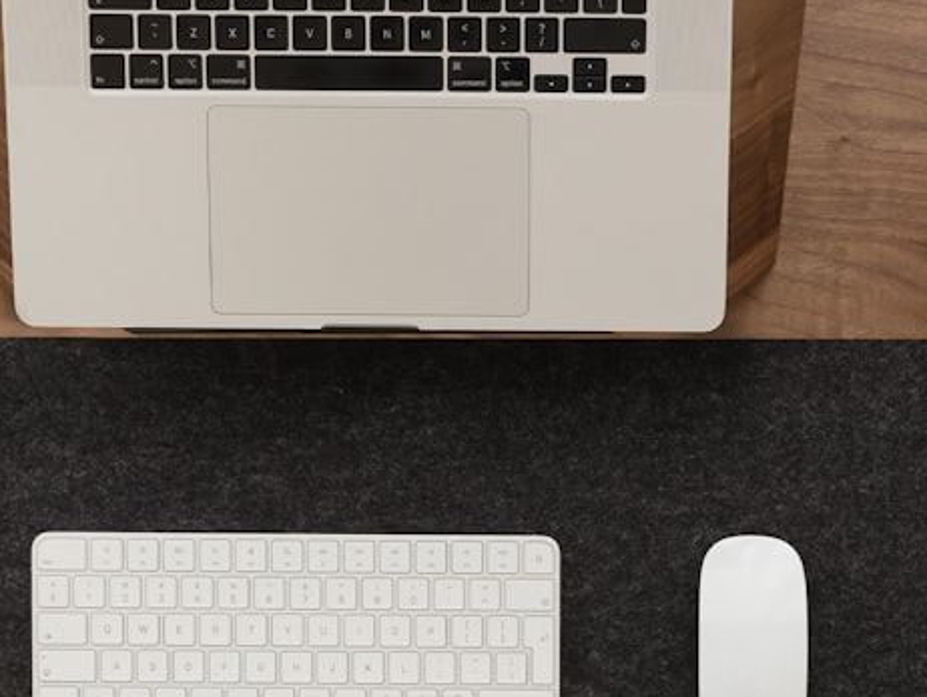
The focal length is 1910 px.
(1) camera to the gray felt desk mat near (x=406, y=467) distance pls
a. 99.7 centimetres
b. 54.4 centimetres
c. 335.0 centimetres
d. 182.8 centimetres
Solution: a
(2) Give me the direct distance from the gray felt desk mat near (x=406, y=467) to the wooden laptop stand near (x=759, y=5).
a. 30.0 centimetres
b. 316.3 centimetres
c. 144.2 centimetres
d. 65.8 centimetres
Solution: a
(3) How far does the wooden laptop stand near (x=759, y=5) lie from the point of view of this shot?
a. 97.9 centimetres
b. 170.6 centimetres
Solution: a
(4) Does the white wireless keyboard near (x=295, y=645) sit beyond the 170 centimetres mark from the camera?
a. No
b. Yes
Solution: a
